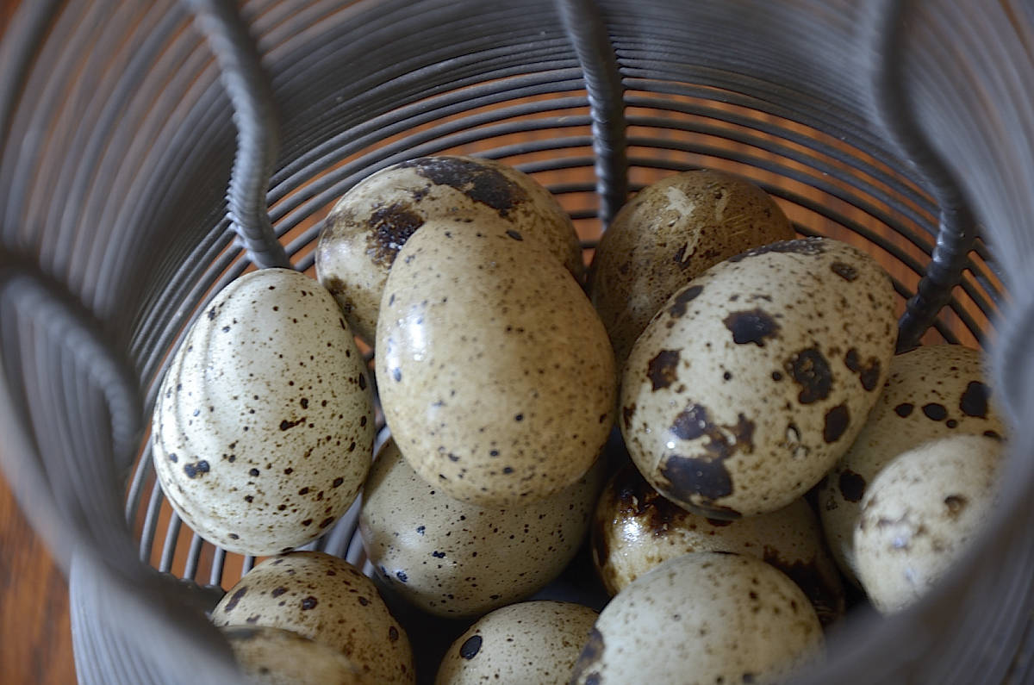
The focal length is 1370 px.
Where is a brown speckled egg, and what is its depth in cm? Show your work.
Pixel: (264, 416)
Edges: (247, 552), (284, 269)
Size in the image = sqrt((284 - 247)^2 + (552 - 269)^2) = 285 px
True size ≈ 3.2 cm
Depth = focal length * true size / size in the image = 1370 * 3.2 / 285 = 15.4 cm
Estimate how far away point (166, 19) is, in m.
0.14
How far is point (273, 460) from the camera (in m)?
0.15
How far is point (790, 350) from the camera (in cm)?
14.1
